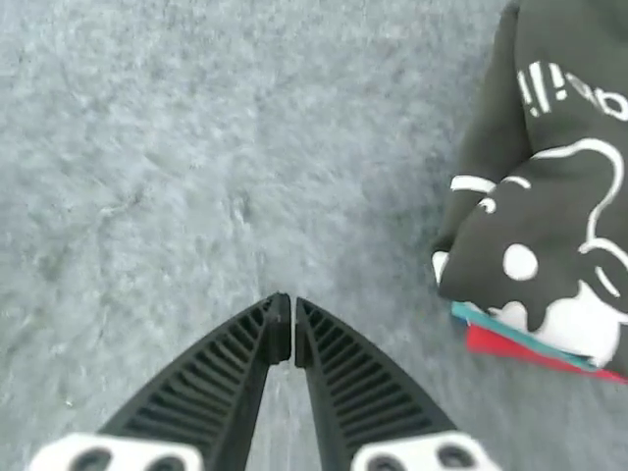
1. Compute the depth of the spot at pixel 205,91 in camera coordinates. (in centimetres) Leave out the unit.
23.8
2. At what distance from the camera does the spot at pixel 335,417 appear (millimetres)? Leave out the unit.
86
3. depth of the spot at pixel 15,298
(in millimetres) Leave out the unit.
224
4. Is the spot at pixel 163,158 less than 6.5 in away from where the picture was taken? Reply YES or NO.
NO.
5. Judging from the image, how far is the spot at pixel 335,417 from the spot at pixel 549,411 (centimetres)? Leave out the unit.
16.3
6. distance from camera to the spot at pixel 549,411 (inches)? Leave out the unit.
8.1
